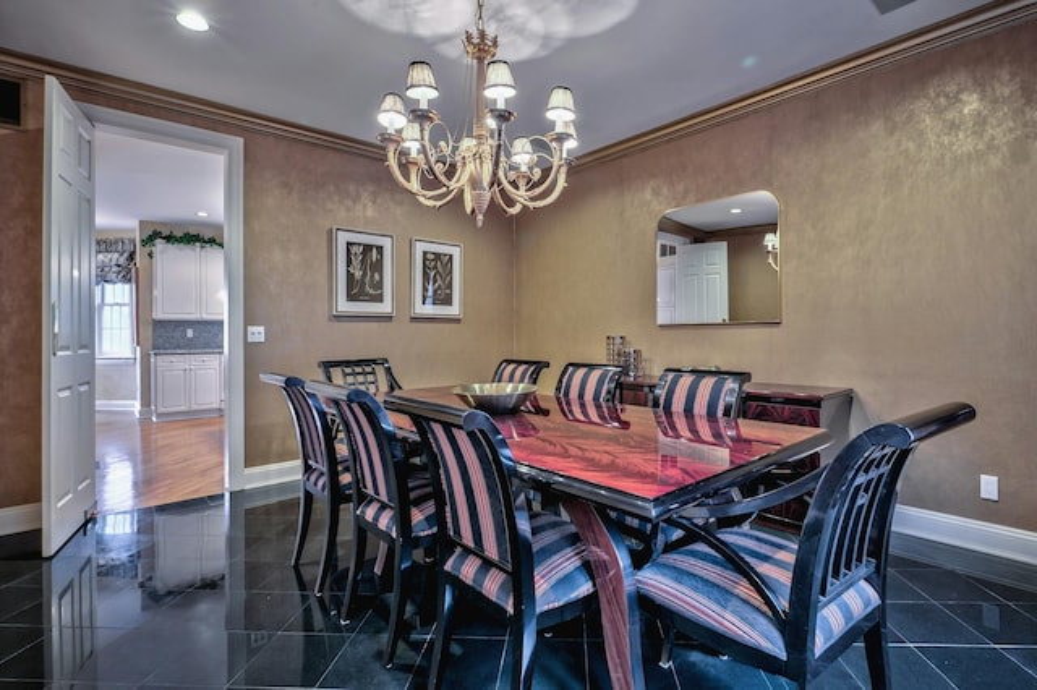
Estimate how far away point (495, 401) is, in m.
2.420
